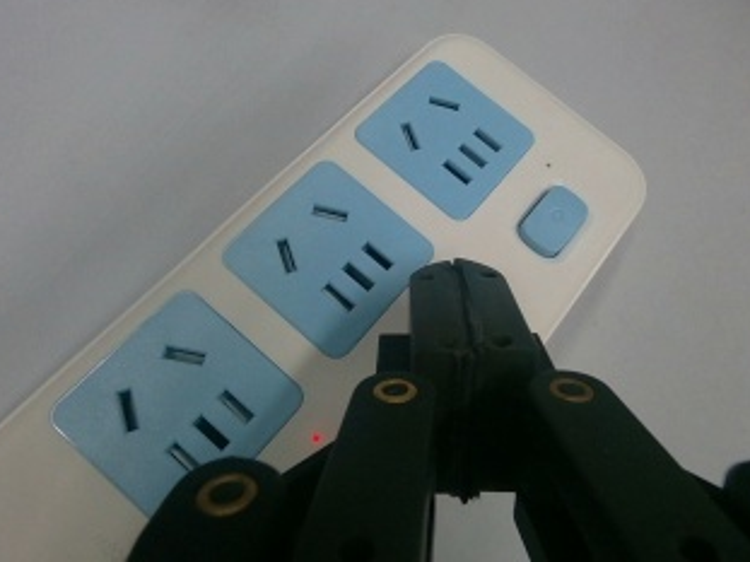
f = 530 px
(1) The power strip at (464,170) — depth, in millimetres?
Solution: Its depth is about 127 millimetres.
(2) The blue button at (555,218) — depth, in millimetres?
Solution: Its depth is about 125 millimetres.
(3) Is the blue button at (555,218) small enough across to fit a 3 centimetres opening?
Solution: yes
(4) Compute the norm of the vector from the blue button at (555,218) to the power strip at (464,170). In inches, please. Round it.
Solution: Approximately 1 inch.
